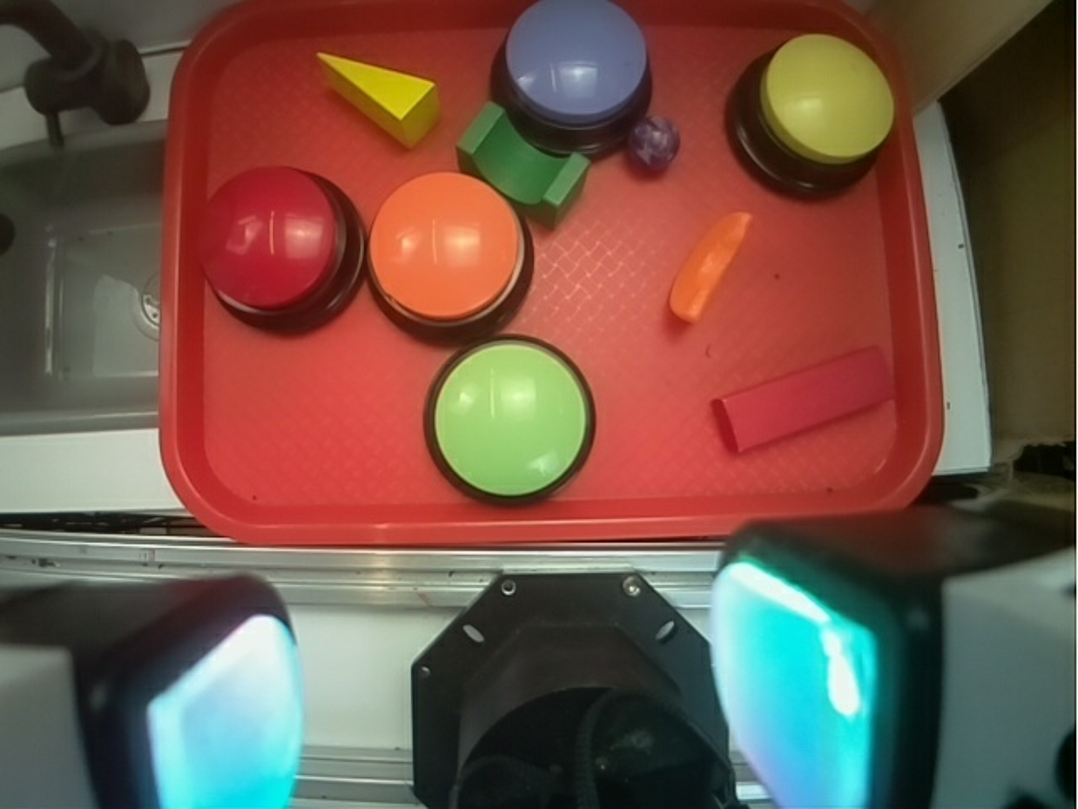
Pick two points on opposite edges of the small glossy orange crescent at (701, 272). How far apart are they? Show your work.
Physical size ~ 6.1 cm
Edge pixels: (675, 317), (736, 212)
Size in the image = sqrt((736 - 675)**2 + (317 - 212)**2) = 121 px
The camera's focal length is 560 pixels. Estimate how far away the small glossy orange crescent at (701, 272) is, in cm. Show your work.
Depth = focal length * physical size / size in the image = 560 * 6.1 / 121 = 28.2 cm
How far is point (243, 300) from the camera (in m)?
0.272
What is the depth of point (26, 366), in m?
0.292
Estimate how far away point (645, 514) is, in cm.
28.3
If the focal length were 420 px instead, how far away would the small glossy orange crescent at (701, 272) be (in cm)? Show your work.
Depth = focal length * physical size / size in the image = 420 * 6.1 / 121 = 21.2 cm
